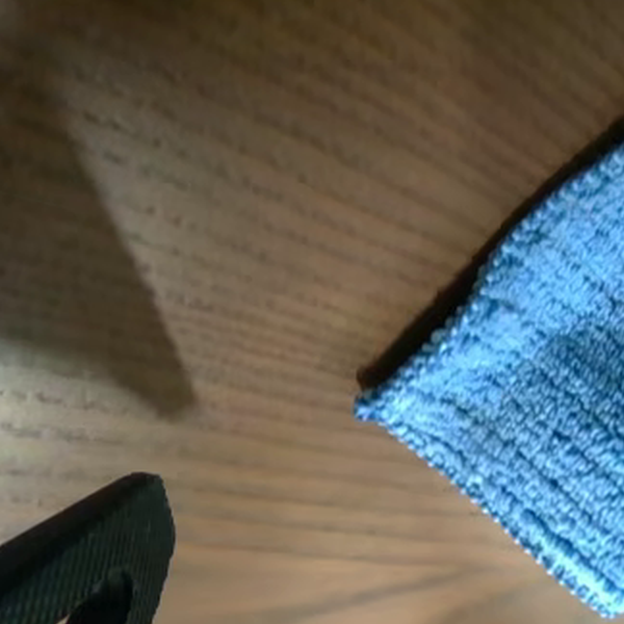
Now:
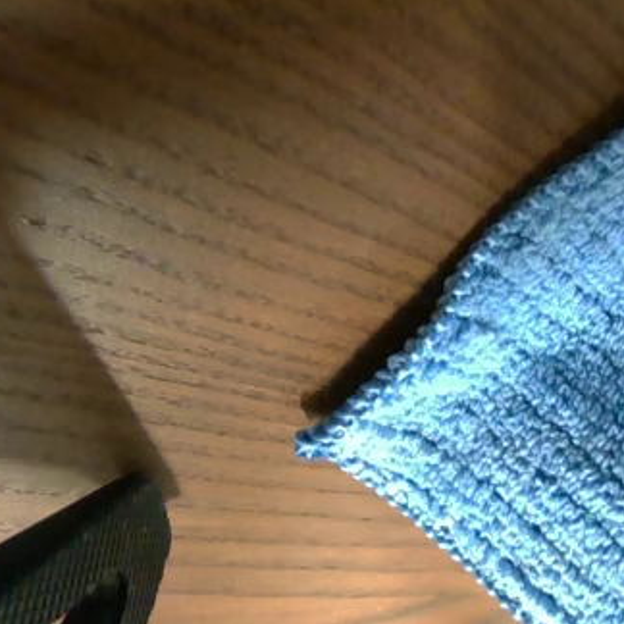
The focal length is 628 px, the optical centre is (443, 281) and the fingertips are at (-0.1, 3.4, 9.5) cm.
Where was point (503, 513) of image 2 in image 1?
[526, 469]
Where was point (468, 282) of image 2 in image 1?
[498, 269]
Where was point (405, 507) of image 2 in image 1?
[441, 467]
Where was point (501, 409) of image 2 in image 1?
[522, 381]
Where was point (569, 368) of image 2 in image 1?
[579, 346]
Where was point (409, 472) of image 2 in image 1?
[445, 436]
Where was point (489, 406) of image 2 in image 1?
[512, 378]
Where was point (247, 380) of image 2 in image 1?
[315, 354]
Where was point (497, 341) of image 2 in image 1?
[520, 322]
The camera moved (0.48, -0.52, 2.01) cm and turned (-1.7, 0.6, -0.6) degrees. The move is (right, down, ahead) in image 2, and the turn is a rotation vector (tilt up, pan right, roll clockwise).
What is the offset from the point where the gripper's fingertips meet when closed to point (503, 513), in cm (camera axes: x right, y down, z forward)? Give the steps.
Match in image 1: (526, 469)
Lens distortion: small
Without the rotation = (526, 469) rotated by (1.7, -0.6, 0.6) degrees = (517, 449)
Disparity in y = 449 - 513 = -64 px
Pixels from centre = 449 - 281 = 168 px
Depth = (focal length * move down - pixels from centre * move ahead) / disparity = (628 * (-0.52) - 168 * 2.01) / (-64) = (-326.56 - 337.68) / (-64) = -664.24 / (-64) = 10.4 cm
Right of the camera = (x - centre x) * depth / focal length = (503 - 443) * 10.4 / 628 = 1.0 cm
Down from the camera = (y - centre y) * depth / focal length = (513 - 281) * 10.4 / 628 = 3.8 cm
From the fingertips = (right, down, depth) - fingertips = (1.0, 3.8, 10.4) - (-0.1, 3.4, 9.5) = (1.1, 0.4, 0.9) cm
Is that point where the fingertips would close? maybe
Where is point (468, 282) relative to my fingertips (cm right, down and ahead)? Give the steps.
Match in image 1: (498, 269)
Lens distortion: small
Without the rotation = (498, 269) rotated by (1.7, -0.6, 0.6) degrees = (492, 251)
Disparity in y = 251 - 282 = -31 px
Pixels from centre = 251 - 281 = -30 px
Depth = (focal length * move down - pixels from centre * move ahead) / disparity = (628 * (-0.52) - (-30) * 2.01) / (-31) = (-326.56 - (-60.3)) / (-31) = -266.26 / (-31) = 8.6 cm
Right of the camera = (x - centre x) * depth / focal length = (468 - 443) * 8.6 / 628 = 0.3 cm
Down from the camera = (y - centre y) * depth / focal length = (282 - 281) * 8.6 / 628 = 0.0 cm
From the fingertips = (right, down, depth) - fingertips = (0.3, 0.0, 8.6) - (-0.1, 3.4, 9.5) = (0.4, -3.4, -0.9) cm
Is that point where the fingertips would close? no
